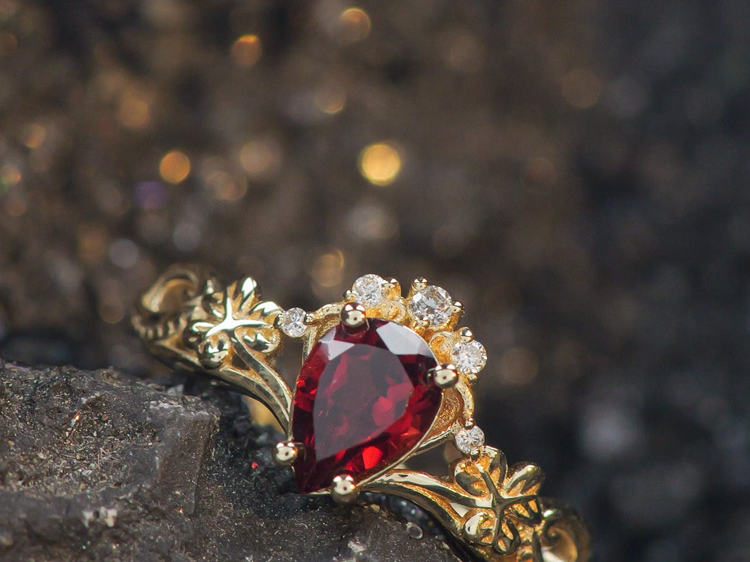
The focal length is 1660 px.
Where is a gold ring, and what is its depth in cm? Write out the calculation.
Location: (376, 412)
Edge pixels: (168, 269), (587, 559)
Apparent size = √((587 - 168)² + (559 - 269)²) = 510 px
Real size ≈ 2.0 cm
Depth = focal length · real size / apparent size = 1660 · 2.0 / 510 = 6.5 cm
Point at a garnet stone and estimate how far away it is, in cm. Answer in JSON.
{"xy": [361, 401], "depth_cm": 6.5}
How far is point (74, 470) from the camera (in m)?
0.064
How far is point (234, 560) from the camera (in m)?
0.065
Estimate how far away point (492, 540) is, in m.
0.066
